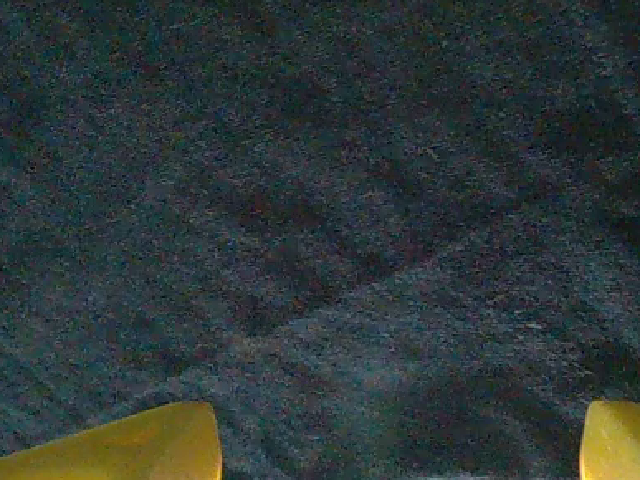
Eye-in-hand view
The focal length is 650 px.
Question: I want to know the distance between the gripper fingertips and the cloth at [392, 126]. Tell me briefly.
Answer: 4.6 cm.

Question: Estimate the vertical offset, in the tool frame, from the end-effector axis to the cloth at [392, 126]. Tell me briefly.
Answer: You'd move 3.6 cm up.

